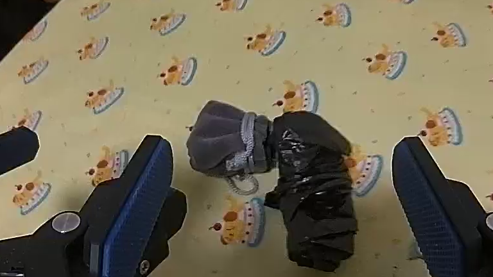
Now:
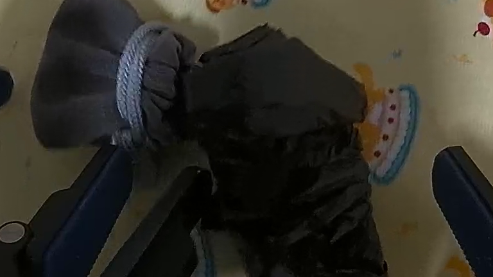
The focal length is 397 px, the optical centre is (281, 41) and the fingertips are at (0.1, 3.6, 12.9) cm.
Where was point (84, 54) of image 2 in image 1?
[221, 120]
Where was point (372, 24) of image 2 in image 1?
[364, 127]
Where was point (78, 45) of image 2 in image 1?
[218, 117]
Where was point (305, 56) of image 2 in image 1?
[321, 121]
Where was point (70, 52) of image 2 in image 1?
[213, 120]
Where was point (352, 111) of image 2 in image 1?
[346, 151]
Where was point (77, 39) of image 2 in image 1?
[218, 115]
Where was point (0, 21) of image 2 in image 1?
[158, 99]
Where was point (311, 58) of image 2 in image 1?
[324, 123]
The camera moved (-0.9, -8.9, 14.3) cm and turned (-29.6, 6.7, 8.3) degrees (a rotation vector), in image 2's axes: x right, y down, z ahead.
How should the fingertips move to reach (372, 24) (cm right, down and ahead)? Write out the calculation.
Match in image 1: (364, 127)
Lens distortion: small
Corrected for the turn = (364, 127) rotated by (29.6, -6.7, -8.3) degrees = (314, -92)
Disparity in y = -92 - 24 = -116 px
Pixels from centre = -92 - 41 = -133 px
Depth = (focal length × move down - pixels from centre × move ahead) / disparity = (397 × (-8.9) - (-133) × 14.3) / (-116) = (-3533.3 - (-1901.9)) / (-116) = -1631.4 / (-116) = 14.1 cm
Right of the camera = (x - centre x) × depth / focal length = (372 - 281) × 14.1 / 397 = 3.2 cm
Down from the camera = (y - centre y) × depth / focal length = (24 - 41) × 14.1 / 397 = -0.6 cm
From the fingertips = (right, down, depth) - fingertips = (3.2, -0.6, 14.1) - (0.1, 3.6, 12.9) = (3.1, -4.2, 1.2) cm
Between the fingers? no
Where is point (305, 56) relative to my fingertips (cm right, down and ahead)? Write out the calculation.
Match in image 1: (321, 121)
Lens distortion: small
Corrected for the turn = (321, 121) rotated by (29.6, -6.7, -8.3) degrees = (270, -92)
Disparity in y = -92 - 56 = -148 px
Pixels from centre = -92 - 41 = -133 px
Depth = (focal length × move down - pixels from centre × move ahead) / disparity = (397 × (-8.9) - (-133) × 14.3) / (-148) = (-3533.3 - (-1901.9)) / (-148) = -1631.4 / (-148) = 11.0 cm
Right of the camera = (x - centre x) × depth / focal length = (305 - 281) × 11.0 / 397 = 0.7 cm
Down from the camera = (y - centre y) × depth / focal length = (56 - 41) × 11.0 / 397 = 0.4 cm
From the fingertips = (right, down, depth) - fingertips = (0.7, 0.4, 11.0) - (0.1, 3.6, 12.9) = (0.6, -3.2, -1.9) cm
Between the fingers? no
